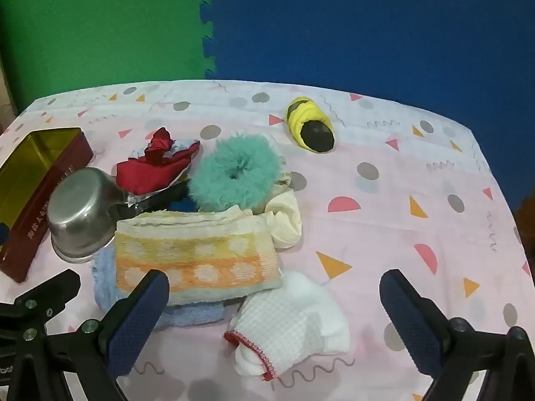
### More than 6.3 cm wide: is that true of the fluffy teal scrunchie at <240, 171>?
yep

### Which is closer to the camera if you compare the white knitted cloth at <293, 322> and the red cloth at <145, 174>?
the white knitted cloth

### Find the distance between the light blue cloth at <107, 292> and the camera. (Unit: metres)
0.160 m

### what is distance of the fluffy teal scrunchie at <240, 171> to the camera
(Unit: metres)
0.228 m

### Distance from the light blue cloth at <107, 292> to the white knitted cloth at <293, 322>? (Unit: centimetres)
14.8 cm

